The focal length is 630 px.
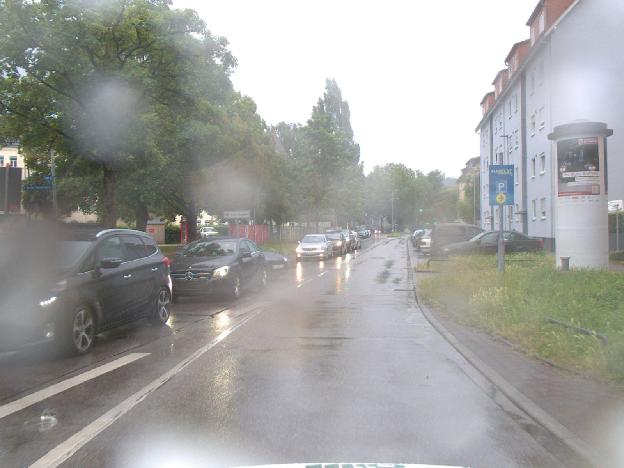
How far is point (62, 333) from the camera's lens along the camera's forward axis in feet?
25.6

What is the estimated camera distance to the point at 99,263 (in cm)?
886

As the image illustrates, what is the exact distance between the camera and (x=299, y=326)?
10.5 metres

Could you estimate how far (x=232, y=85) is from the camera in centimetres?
1761

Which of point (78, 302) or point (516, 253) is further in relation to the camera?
point (516, 253)

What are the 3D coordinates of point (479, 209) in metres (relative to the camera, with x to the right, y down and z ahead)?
(20.58, -2.84, 77.09)

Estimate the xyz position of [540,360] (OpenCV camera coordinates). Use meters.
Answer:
(2.73, 1.44, 7.49)

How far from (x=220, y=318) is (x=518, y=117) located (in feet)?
137

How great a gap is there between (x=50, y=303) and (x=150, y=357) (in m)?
1.37

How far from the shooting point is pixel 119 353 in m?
8.33

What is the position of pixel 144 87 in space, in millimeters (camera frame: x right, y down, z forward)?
(-4107, -3430, 15492)

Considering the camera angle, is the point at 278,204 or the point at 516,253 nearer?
the point at 516,253

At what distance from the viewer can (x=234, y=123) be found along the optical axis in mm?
42342

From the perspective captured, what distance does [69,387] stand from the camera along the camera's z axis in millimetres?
6486

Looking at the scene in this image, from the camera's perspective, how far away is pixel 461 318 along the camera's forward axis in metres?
10.7

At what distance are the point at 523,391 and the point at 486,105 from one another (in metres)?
65.4

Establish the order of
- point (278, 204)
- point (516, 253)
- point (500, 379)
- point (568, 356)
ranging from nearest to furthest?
1. point (500, 379)
2. point (568, 356)
3. point (516, 253)
4. point (278, 204)

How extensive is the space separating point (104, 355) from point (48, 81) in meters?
10.6

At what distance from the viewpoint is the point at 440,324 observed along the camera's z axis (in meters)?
10.4

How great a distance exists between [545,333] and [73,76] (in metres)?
14.9

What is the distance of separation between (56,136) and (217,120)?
17.0m

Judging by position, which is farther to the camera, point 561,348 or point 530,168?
point 530,168

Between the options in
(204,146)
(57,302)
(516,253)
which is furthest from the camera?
(204,146)
